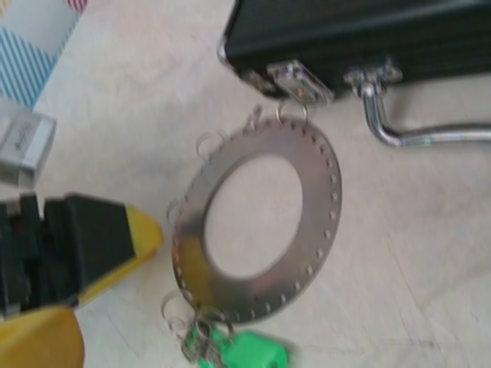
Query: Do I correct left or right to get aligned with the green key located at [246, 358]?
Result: left
